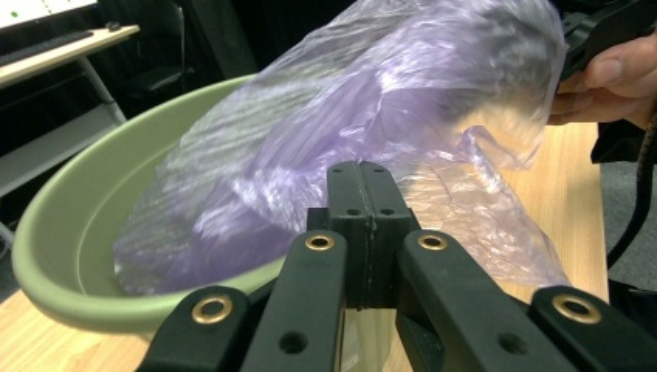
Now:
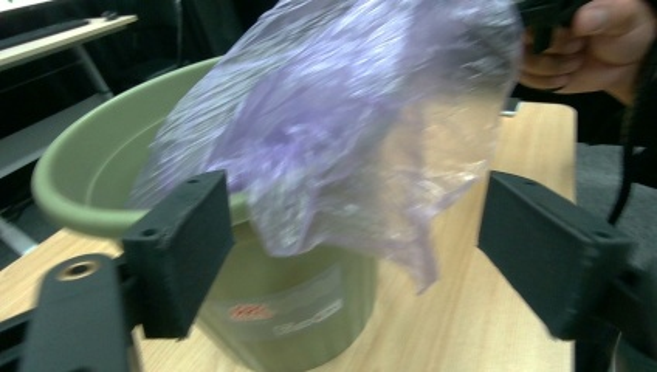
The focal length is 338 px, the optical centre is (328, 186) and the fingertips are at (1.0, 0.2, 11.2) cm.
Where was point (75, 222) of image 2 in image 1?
[53, 311]
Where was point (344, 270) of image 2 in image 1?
[360, 326]
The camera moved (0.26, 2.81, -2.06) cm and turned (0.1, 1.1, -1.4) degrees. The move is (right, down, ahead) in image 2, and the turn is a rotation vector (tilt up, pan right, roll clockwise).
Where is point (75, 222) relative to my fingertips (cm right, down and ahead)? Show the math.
In image 1: (53, 311)
Lens distortion: small
Without the rotation = (53, 311) rotated by (-0.1, -1.1, 1.4) degrees = (39, 307)
Parallax in y = 307 - 222 = 85 px
Pixels from centre = 307 - 186 = 121 px
Depth = (focal length · move down - pixels from centre · move ahead) / parallax = (338 · 2.81 - 121 · (-2.06)) / 85 = (949.78 - (-249.26)) / 85 = 1199.04 / 85 = 14.1 cm
Right of the camera = (x - centre x) · depth / focal length = (75 - 328) · 14.1 / 338 = -10.6 cm
Down from the camera = (y - centre y) · depth / focal length = (222 - 186) · 14.1 / 338 = 1.5 cm
From the fingertips = (right, down, depth) - fingertips = (-10.6, 1.5, 14.1) - (1.0, 0.2, 11.2) = (-11.6, 1.3, 2.9) cm
If I closed now, would that point be between the fingertips? no
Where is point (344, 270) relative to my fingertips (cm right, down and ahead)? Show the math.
In image 1: (360, 326)
Lens distortion: small
Without the rotation = (360, 326) rotated by (-0.1, -1.1, 1.4) degrees = (350, 327)
Parallax in y = 327 - 270 = 57 px
Pixels from centre = 327 - 186 = 141 px
Depth = (focal length · move down - pixels from centre · move ahead) / parallax = (338 · 2.81 - 141 · (-2.06)) / 57 = (949.78 - (-290.46)) / 57 = 1240.24 / 57 = 21.8 cm
Right of the camera = (x - centre x) · depth / focal length = (344 - 328) · 21.8 / 338 = 1.0 cm
Down from the camera = (y - centre y) · depth / focal length = (270 - 186) · 21.8 / 338 = 5.4 cm
From the fingertips = (right, down, depth) - fingertips = (1.0, 5.4, 21.8) - (1.0, 0.2, 11.2) = (0.0, 5.2, 10.6) cm
If I closed now, would that point be between the fingertips? no
